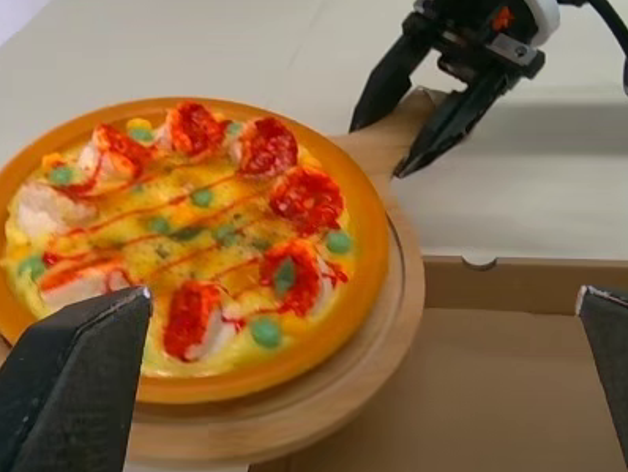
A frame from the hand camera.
Compute the depth of the spot at 229,352 in camera coordinates. Reply in plain English.

Along the camera's viewing axis, the spot at 229,352 is 20.5 cm out.

Compute the depth of the spot at 202,360 in camera coordinates. Reply in plain English.

Along the camera's viewing axis, the spot at 202,360 is 20.2 cm out.

Compute the depth of the spot at 300,367 in camera coordinates. Reply in plain English.

Along the camera's viewing axis, the spot at 300,367 is 20.3 cm out.

Compute the depth of the spot at 620,414 in camera coordinates. Reply in plain English.

Along the camera's viewing axis, the spot at 620,414 is 8.9 cm out.

